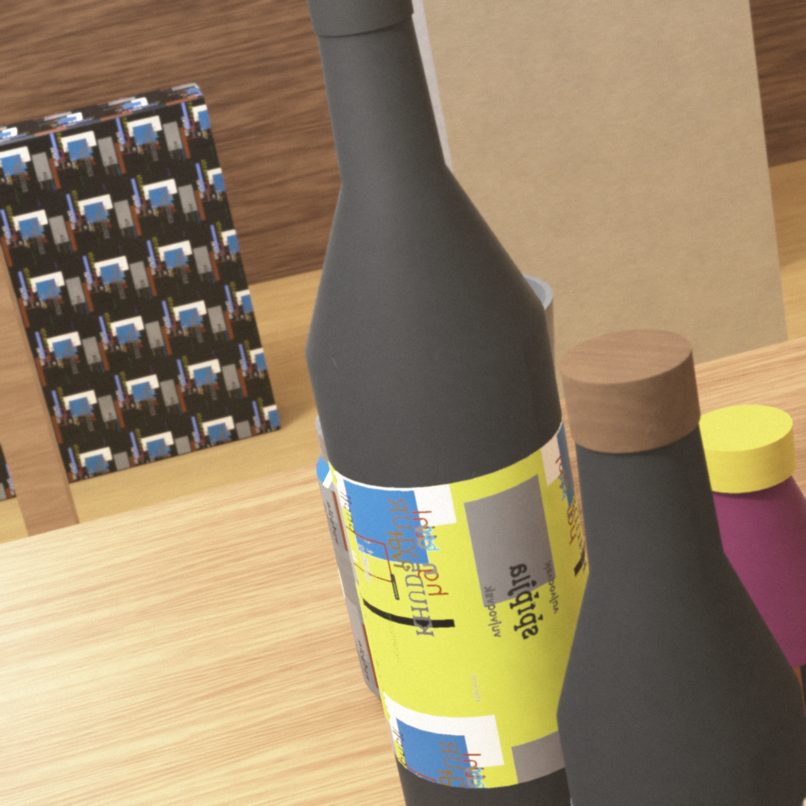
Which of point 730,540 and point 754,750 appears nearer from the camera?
point 754,750

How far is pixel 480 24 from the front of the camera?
7.104ft

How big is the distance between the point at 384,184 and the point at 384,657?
6.20 inches

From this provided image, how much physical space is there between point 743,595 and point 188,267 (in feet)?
9.19

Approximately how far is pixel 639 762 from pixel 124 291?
2815 millimetres

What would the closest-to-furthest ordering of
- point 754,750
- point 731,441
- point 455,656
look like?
1. point 754,750
2. point 731,441
3. point 455,656

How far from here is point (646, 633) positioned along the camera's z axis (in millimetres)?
438

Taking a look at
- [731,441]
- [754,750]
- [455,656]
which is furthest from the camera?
[455,656]

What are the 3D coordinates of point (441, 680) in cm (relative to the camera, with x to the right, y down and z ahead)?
(1.2, 8.8, 60.4)

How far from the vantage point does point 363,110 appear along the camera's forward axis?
552 millimetres

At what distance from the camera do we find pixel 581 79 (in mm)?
2212

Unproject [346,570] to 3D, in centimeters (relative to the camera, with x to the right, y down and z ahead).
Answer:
(-2.1, 6.4, 72.5)

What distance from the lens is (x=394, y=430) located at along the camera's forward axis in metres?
0.57

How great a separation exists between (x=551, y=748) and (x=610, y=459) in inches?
8.39

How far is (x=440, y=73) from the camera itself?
85.68 inches

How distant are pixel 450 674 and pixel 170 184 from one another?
261.4cm

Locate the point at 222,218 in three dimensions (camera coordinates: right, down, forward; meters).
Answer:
(-0.302, -0.309, 3.184)

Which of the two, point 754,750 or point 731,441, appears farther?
point 731,441

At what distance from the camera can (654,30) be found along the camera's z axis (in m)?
2.21

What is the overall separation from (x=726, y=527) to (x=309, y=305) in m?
3.38

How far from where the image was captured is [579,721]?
1.489 feet

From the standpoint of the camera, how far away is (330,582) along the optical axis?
0.85 m
